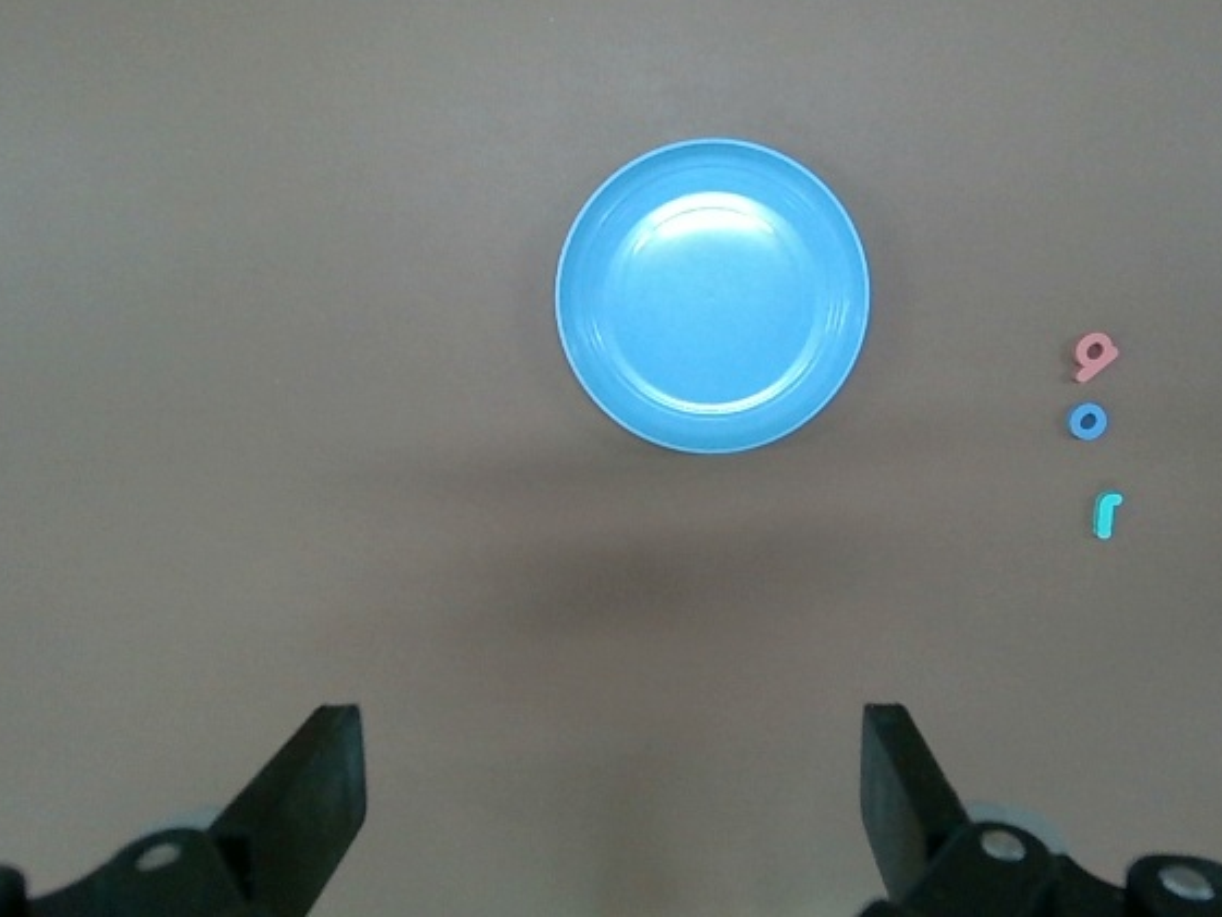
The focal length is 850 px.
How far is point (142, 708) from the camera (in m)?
0.604
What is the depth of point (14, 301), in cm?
55.6
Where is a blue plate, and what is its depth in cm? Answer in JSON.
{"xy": [713, 279], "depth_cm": 55.0}
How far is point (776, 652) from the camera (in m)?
0.598
